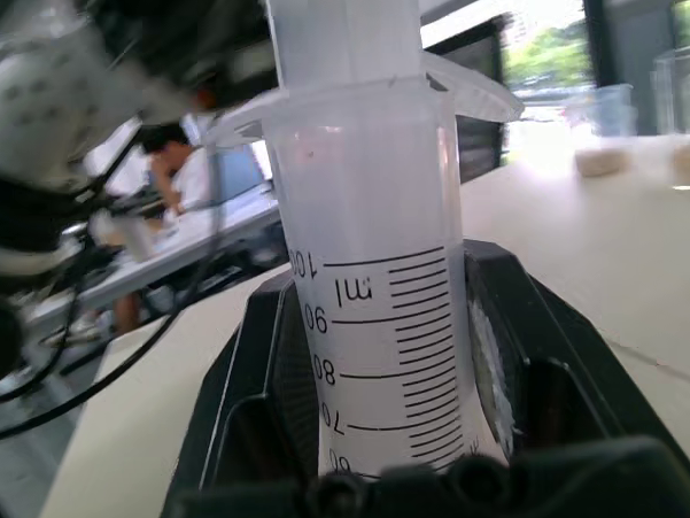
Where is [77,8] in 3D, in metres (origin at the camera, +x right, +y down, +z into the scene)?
(-0.109, -0.102, 0.180)

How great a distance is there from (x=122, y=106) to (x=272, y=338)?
0.177m

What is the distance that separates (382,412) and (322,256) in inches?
1.16

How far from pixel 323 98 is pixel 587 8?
92.1 cm

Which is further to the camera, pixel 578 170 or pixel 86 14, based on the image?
pixel 578 170

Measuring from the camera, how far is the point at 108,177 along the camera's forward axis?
0.779 feet

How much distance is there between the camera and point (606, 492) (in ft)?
0.179

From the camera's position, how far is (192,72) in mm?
169

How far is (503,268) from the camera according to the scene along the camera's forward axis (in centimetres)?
7.6

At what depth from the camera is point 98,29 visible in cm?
18.2

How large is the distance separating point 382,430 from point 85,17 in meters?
0.199

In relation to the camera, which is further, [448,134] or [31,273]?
[31,273]

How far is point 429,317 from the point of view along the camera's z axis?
3.00 inches

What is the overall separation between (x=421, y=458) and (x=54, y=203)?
220 millimetres

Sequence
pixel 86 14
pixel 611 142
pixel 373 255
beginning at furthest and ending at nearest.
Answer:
pixel 611 142 > pixel 86 14 > pixel 373 255

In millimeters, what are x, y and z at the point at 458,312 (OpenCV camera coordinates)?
(20, 9, 79)

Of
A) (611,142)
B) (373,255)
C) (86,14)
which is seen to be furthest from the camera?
(611,142)

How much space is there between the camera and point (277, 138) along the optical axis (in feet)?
0.253

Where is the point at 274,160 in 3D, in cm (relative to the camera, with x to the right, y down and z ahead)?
(-1.2, -1.7, 7.9)

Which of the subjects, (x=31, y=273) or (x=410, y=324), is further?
(x=31, y=273)

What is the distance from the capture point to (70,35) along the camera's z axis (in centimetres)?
18.3

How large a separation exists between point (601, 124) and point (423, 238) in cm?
54.6

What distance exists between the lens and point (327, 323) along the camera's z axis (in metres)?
0.078
